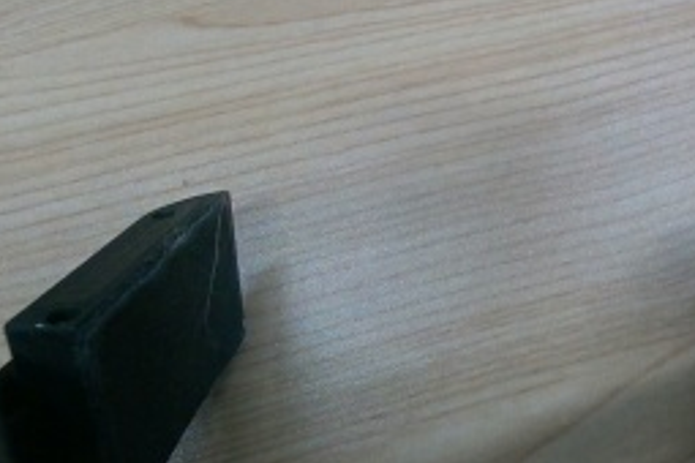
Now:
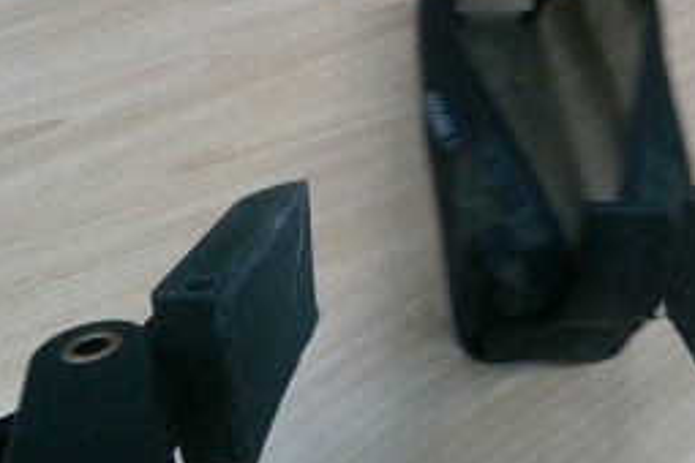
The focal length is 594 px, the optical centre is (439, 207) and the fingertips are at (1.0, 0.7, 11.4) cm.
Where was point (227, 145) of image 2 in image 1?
out of view
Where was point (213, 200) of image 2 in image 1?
[637, 0]
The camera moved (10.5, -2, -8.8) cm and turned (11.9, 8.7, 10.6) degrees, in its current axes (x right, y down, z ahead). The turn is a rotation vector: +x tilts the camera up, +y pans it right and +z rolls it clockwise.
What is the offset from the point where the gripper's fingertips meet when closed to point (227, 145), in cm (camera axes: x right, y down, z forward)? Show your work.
In image 1: out of view, so can't triangulate
Depth by eye ≈ 24.9 cm
Right of the camera = (x - centre x) * depth / focal length = (227 - 439) * 24.9 / 594 = -8.9 cm
Down from the camera = (y - centre y) * depth / focal length = (145 - 207) * 24.9 / 594 = -2.6 cm
Offset = (right, down, depth) - fingertips = (-8.9, -2.6, 24.9) - (1.0, 0.7, 11.4) = (-9.9, -3.3, 13.5) cm
Would closing now pinch that exact spot? no
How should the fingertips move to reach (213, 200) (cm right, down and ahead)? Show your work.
In image 1: (637, 0)
Lens distortion: small
Corrected for the turn = (637, 0) rotated by (-11.9, -8.7, -10.6) degrees = (507, 113)
Disparity in x = 507 - 213 = 294 px
Pixels from centre = 507 - 439 = 68 px
Depth = (focal length * move right - pixels from centre * move ahead) / disparity = (594 * 10.5 - 68 * (-8.8)) / 294 = (6237 - (-598.4)) / 294 = 6835.4 / 294 = 23.2 cm
Right of the camera = (x - centre x) * depth / focal length = (213 - 439) * 23.2 / 594 = -8.8 cm
Down from the camera = (y - centre y) * depth / focal length = (200 - 207) * 23.2 / 594 = -0.3 cm
Offset = (right, down, depth) - fingertips = (-8.8, -0.3, 23.2) - (1.0, 0.7, 11.4) = (-9.8, -1.0, 11.8) cm
Would closing now pinch that exact spot? no
